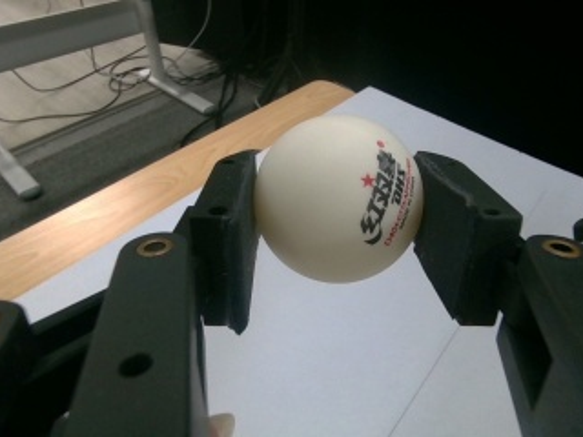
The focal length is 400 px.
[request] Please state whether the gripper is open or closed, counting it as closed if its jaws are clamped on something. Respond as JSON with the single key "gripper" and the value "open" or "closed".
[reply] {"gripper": "closed"}
[request] Camera-to-spot at (x=157, y=304) range?
[reply] 0.06 m
[request] Does the camera see the small white printed ball near (x=339, y=199) at a greater distance than the spot at (x=317, y=48)?
[reply] No
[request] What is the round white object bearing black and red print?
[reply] A ping-pong ball
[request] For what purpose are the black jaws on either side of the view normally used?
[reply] Grasping and holding objects
[request] What is the depth value of the spot at (x=414, y=55)?
[reply] 1.32 m
[request] From this vantage point, how far off is the spot at (x=365, y=73)?
[reply] 1.53 m
